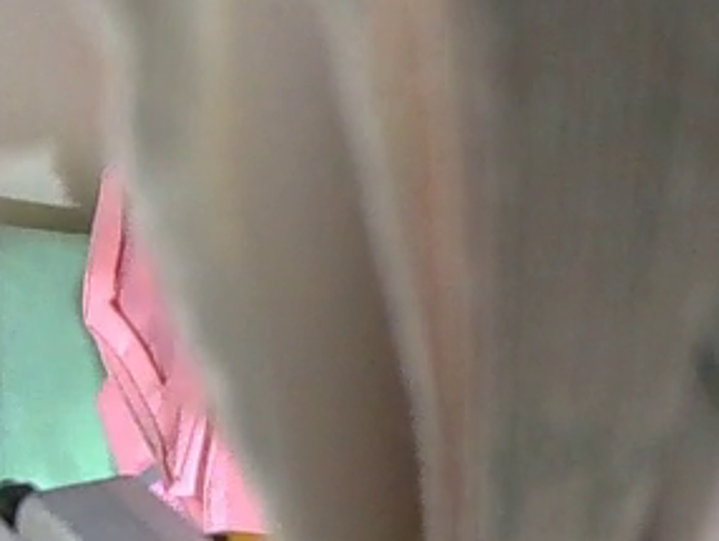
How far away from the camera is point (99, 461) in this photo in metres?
0.66

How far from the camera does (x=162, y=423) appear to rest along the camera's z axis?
471mm

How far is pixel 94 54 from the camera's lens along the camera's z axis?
2.101 feet

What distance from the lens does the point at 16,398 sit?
64.9 centimetres

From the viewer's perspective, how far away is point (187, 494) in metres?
0.44

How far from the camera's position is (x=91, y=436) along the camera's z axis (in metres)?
0.67

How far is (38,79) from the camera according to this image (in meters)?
0.65

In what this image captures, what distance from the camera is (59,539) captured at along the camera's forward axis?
0.20 m
